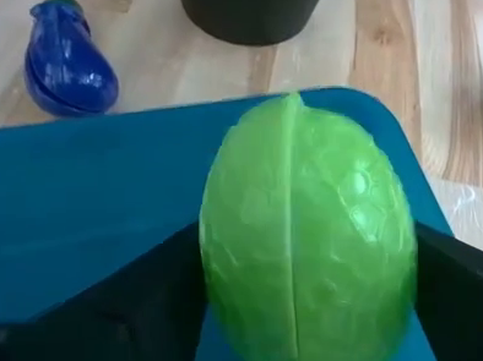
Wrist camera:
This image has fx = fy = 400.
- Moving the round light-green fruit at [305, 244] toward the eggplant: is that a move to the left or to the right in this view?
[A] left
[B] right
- A
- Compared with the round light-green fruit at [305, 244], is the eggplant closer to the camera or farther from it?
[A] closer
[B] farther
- B
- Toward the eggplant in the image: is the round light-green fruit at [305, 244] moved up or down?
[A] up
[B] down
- A
